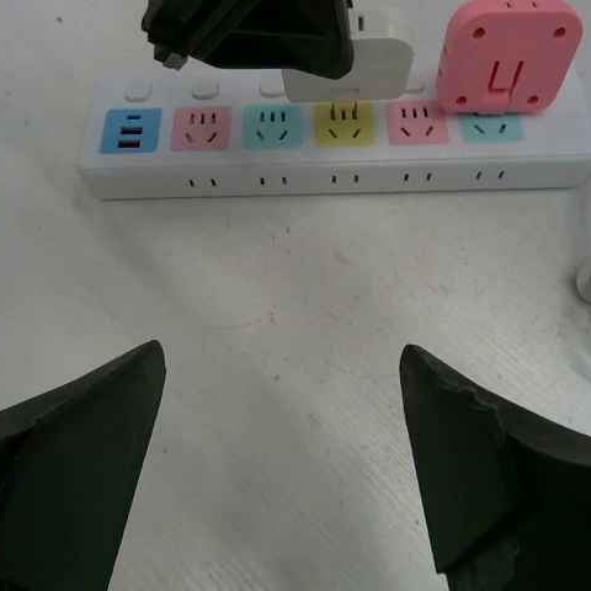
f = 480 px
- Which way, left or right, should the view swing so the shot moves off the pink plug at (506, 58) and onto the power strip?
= left
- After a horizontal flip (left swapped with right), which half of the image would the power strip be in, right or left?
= right
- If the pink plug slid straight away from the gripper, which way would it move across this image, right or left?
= right
